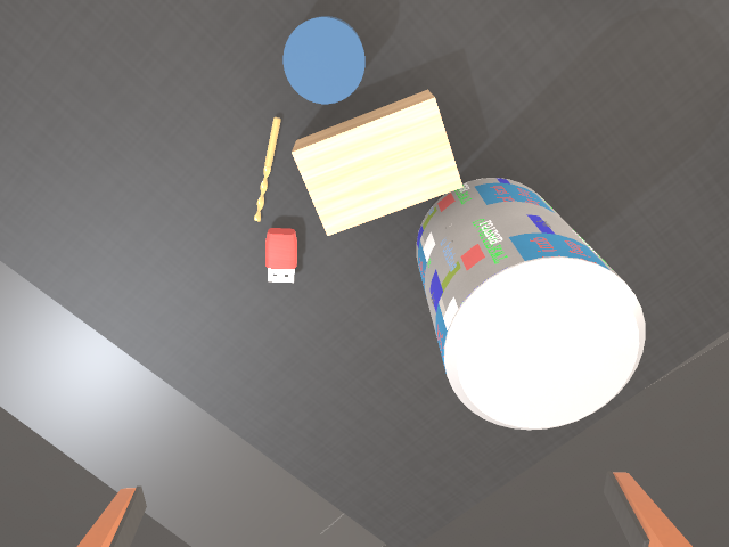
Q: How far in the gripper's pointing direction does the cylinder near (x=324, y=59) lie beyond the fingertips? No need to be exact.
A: 18 centimetres.
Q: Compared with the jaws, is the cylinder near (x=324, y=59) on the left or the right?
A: Left.
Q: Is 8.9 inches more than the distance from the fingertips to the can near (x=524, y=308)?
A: Yes.
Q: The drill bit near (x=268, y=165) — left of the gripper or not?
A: Yes.
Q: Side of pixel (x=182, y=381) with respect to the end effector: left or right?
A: Left.
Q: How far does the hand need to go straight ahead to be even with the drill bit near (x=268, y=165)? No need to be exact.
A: 20 centimetres.
